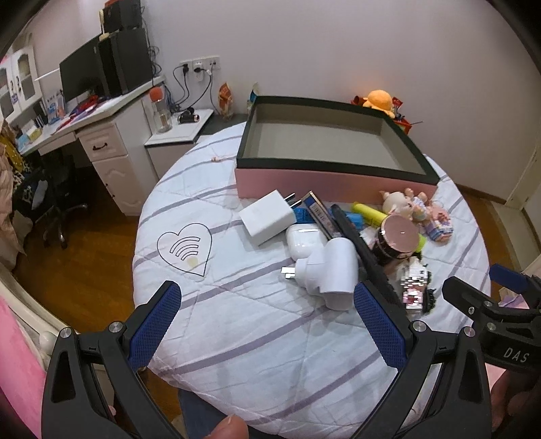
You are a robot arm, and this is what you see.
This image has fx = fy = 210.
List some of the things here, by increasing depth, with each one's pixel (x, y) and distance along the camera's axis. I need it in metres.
- white power adapter: [330, 272], 0.153 m
- small plush doll: [421, 211], 0.206 m
- small rectangular box: [319, 212], 0.209 m
- small plush doll: [396, 202], 0.209 m
- white plug adapter: [269, 215], 0.211 m
- yellow highlighter: [374, 217], 0.219 m
- pink open box: [338, 152], 0.328 m
- orange plush toy: [380, 100], 0.830 m
- white desk: [164, 149], 0.950 m

